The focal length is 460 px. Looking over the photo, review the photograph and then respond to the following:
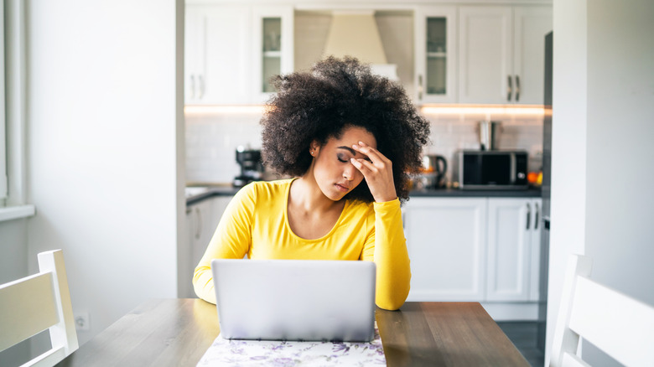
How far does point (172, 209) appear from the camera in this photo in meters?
1.93

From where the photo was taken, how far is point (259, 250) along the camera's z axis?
1361 millimetres

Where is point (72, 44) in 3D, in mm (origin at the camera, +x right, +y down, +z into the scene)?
(-1040, -567, 1893)

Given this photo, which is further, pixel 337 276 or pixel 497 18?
pixel 497 18

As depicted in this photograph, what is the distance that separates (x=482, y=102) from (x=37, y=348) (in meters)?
3.11

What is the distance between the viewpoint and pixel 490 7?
343cm

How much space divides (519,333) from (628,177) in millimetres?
1584

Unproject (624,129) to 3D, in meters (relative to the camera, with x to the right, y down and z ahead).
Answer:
(1.12, -0.20, 1.74)

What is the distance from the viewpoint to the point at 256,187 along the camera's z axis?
145 centimetres

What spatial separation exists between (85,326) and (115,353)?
133 cm

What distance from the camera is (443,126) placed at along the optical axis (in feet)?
12.4

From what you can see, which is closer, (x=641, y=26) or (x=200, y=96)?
(x=641, y=26)

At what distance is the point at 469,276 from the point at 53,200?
257 cm

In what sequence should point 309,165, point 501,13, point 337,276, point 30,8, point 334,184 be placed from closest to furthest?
1. point 337,276
2. point 334,184
3. point 309,165
4. point 30,8
5. point 501,13

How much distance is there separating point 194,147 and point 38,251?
6.47ft

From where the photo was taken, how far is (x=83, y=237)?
195 cm

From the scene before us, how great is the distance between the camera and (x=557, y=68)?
6.34 ft

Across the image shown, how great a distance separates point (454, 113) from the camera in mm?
3748

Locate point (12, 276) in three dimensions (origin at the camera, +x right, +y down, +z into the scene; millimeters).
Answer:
(-1277, 379, 1878)

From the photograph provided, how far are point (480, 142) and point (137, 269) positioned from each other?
2.74m

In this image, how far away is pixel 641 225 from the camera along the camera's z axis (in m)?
1.76

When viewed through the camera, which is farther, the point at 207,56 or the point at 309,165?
the point at 207,56

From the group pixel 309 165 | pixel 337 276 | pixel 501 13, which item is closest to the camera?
pixel 337 276
